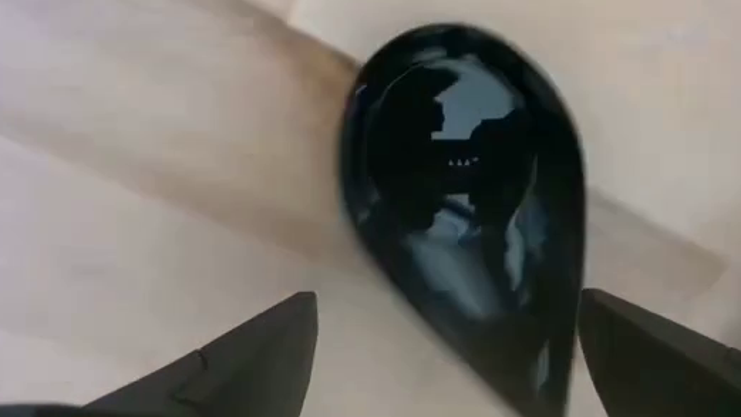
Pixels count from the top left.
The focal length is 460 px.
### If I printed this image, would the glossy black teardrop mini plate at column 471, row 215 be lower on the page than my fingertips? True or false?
false

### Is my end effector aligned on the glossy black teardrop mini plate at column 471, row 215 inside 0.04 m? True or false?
true

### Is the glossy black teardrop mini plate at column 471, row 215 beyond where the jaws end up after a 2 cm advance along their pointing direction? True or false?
false

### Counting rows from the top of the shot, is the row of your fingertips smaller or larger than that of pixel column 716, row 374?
smaller

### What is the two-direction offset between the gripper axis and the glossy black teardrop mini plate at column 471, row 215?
right by 0.004 m, up by 0.021 m

